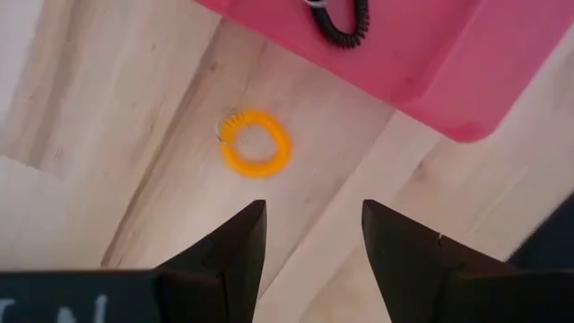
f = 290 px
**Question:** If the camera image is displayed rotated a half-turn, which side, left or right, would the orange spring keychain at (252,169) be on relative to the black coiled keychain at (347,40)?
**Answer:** right

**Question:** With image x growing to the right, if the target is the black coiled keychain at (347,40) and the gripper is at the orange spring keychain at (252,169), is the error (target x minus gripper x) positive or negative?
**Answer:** positive

